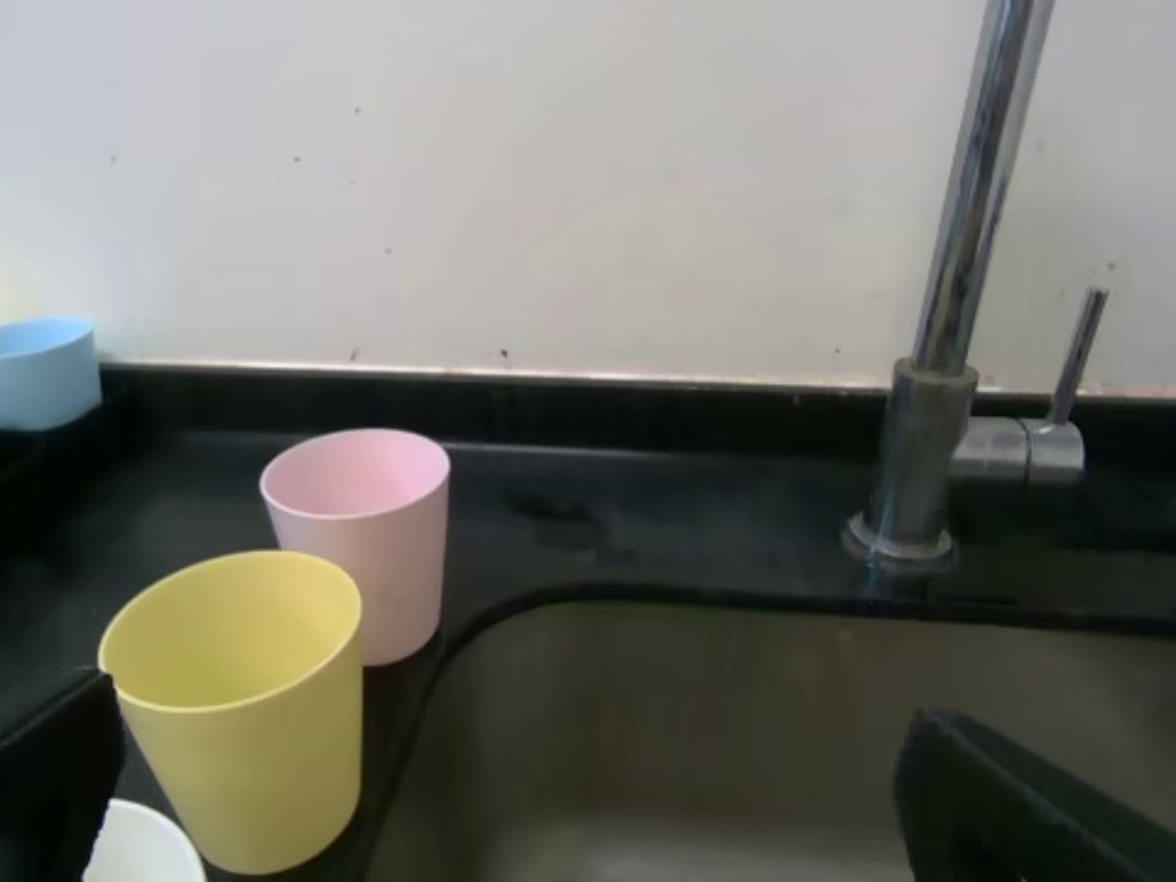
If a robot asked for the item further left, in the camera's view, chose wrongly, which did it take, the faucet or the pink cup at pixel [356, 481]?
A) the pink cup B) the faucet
B
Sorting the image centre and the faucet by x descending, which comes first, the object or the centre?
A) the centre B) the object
B
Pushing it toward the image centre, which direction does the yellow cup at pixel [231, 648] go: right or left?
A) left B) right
B
